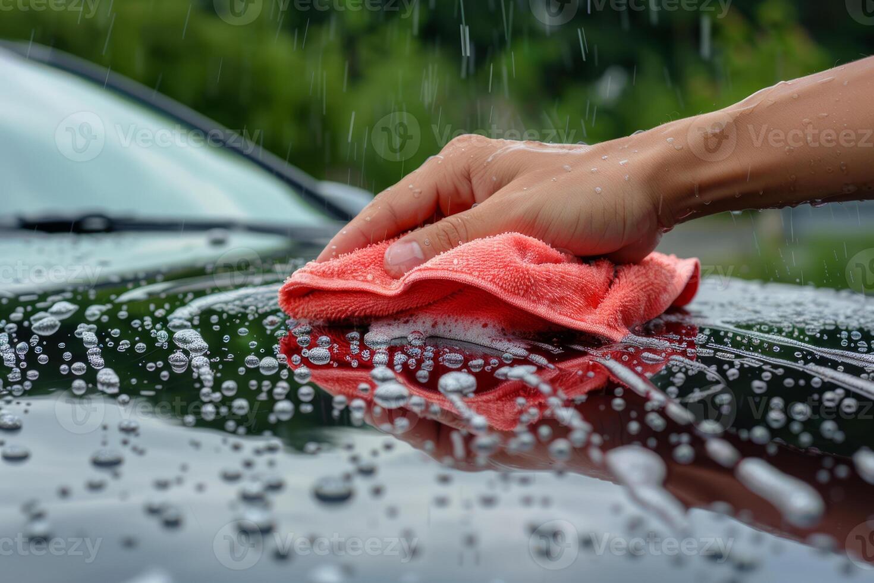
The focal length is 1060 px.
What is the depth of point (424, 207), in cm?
67.8
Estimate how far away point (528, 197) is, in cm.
62.1
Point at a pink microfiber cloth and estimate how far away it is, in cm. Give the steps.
Pixel: (496, 288)
Edge pixels: (282, 288), (695, 288)
Size in the image = 695 - 282 = 413 px
Actual size ~ 22.0 cm
Distance = focal length * actual size / size in the image = 1060 * 22.0 / 413 = 56.5 cm
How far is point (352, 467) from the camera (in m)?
0.39
